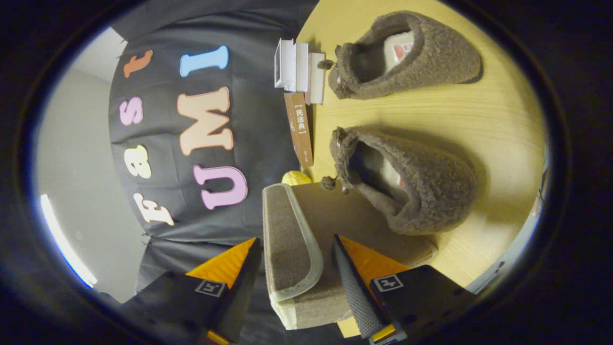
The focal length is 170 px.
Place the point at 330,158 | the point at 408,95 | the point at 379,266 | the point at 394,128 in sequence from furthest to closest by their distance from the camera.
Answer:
the point at 330,158
the point at 394,128
the point at 408,95
the point at 379,266

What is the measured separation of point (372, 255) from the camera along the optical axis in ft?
0.331

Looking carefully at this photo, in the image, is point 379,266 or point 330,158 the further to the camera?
point 330,158

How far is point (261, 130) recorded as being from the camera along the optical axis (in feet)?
2.834

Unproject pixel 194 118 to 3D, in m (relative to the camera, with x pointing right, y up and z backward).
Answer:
(-0.590, 0.329, -0.747)

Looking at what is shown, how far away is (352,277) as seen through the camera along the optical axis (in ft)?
0.261

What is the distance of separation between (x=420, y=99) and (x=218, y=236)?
1.269m

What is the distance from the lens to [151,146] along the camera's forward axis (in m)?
0.715

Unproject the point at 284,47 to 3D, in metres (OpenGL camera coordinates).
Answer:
(-0.056, 0.402, -0.364)

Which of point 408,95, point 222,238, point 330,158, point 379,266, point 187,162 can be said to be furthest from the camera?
point 222,238

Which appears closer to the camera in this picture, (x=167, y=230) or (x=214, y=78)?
(x=214, y=78)

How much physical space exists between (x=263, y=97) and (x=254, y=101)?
5.1 cm

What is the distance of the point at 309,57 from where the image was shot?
0.354 m

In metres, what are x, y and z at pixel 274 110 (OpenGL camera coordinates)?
(-0.160, 0.369, -0.838)

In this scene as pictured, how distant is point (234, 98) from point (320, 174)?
643mm

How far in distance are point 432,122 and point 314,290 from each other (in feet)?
0.678

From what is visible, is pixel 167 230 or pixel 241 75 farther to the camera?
pixel 167 230

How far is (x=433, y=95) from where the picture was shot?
0.130 meters

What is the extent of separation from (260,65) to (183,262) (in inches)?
56.59

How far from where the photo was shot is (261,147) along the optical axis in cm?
89.9

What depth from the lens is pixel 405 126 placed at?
0.186 m

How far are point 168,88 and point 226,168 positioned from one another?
66.1 cm

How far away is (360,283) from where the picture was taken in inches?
2.75
